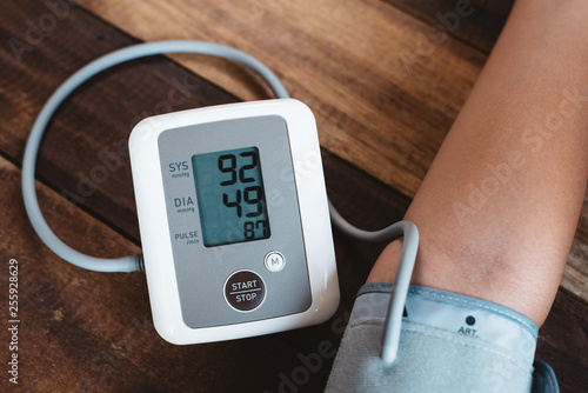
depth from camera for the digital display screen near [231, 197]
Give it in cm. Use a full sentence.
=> The distance between the lens and the digital display screen near [231, 197] is 41.7 cm.
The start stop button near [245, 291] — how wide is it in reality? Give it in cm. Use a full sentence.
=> Side to side, the width of the start stop button near [245, 291] is about 2.3 cm.
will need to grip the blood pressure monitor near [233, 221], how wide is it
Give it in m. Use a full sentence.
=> The blood pressure monitor near [233, 221] has a width of 0.107 m.
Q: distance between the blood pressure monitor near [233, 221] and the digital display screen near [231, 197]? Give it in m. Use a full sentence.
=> The estimated distance from the digital display screen near [231, 197] to the blood pressure monitor near [233, 221] is 0.014 m.
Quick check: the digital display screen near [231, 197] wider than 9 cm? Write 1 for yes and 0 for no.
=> 0
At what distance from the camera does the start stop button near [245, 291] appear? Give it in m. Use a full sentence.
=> The start stop button near [245, 291] is at a depth of 0.417 m.
